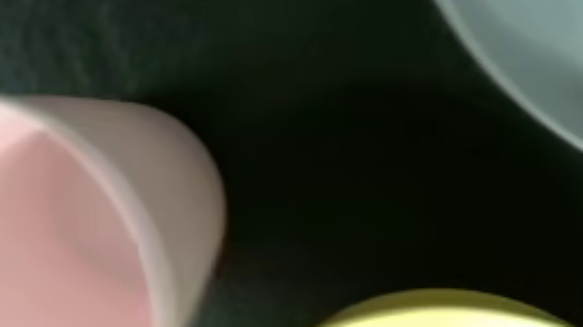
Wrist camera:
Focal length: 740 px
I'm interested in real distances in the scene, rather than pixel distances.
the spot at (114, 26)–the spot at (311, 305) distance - 96 mm.
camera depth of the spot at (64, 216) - 195 mm.
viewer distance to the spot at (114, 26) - 204 mm.
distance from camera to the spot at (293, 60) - 198 mm.
